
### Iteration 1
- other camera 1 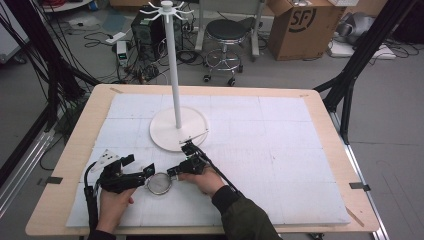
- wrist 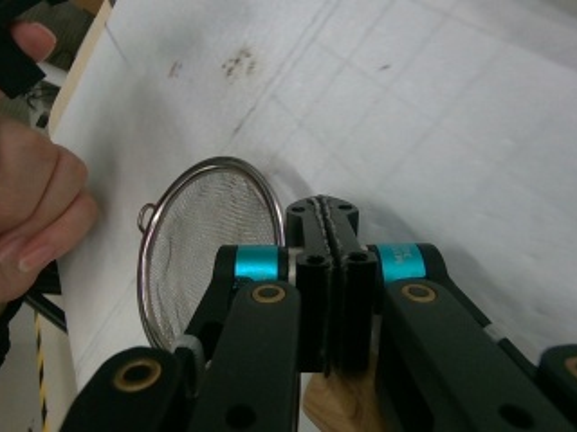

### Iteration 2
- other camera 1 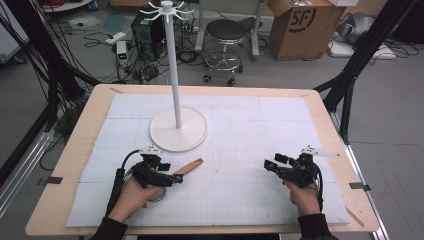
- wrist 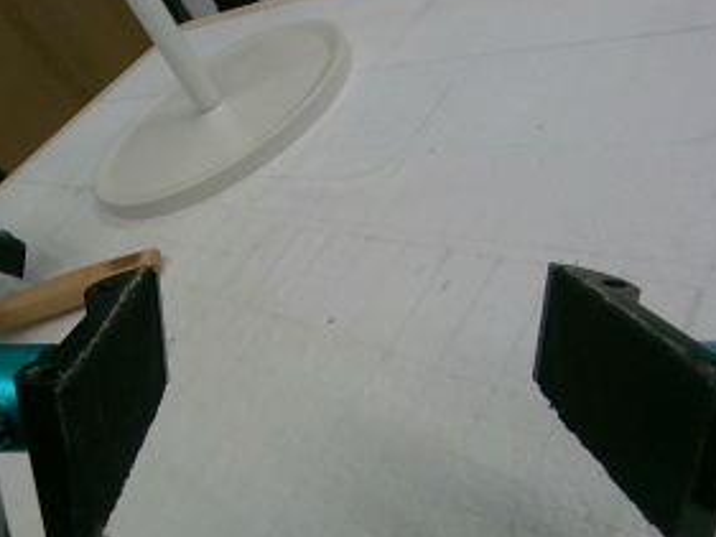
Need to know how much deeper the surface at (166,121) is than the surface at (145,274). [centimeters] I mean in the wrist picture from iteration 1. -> 3.8
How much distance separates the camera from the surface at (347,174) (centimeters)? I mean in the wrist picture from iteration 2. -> 27.8
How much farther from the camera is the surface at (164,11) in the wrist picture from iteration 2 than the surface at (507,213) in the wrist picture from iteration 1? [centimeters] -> 26.5
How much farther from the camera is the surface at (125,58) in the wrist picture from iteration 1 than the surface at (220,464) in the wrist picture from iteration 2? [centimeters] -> 5.3
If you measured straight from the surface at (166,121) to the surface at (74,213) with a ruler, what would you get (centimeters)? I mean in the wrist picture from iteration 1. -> 6.5
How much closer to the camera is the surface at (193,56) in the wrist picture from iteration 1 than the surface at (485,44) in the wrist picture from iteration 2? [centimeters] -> 12.4
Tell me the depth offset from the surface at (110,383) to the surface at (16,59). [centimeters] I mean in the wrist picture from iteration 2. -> 154.9
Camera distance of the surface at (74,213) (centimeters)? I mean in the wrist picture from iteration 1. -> 19.1
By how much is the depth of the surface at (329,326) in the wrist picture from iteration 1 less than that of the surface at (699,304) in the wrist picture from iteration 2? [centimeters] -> 8.8
